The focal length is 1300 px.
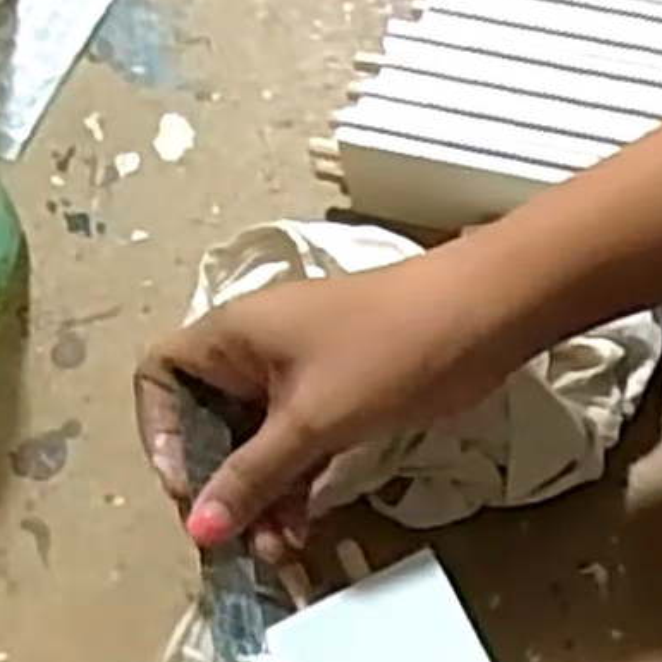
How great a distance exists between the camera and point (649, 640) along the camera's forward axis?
1.652 ft

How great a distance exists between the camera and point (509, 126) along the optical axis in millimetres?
528

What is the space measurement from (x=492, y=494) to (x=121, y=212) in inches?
8.75

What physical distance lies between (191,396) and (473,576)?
146 mm

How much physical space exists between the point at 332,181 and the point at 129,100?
0.119 m

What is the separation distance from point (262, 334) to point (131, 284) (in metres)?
0.177

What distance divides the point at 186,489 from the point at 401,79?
20.3cm

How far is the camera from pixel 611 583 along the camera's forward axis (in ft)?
1.679

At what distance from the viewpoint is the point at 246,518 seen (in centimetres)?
43.1

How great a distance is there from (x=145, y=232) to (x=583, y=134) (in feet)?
0.672

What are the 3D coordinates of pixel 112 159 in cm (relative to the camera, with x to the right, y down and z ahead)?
(-10.1, -8.0, 62.2)

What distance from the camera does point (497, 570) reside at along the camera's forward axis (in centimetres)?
51.9

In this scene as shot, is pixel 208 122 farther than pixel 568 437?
Yes

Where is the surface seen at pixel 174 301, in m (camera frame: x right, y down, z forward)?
(-0.069, -0.013, 0.586)

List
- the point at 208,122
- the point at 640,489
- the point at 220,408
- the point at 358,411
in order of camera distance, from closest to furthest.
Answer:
the point at 358,411 < the point at 220,408 < the point at 640,489 < the point at 208,122

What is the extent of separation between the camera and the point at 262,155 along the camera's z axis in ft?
2.008

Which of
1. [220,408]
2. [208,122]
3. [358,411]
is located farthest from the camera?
[208,122]

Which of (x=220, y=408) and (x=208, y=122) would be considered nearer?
(x=220, y=408)

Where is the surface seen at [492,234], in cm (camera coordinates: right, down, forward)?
(5.2, -3.1, 41.9)

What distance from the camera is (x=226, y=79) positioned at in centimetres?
63.2

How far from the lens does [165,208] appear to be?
60.7 centimetres

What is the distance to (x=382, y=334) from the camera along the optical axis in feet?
1.353
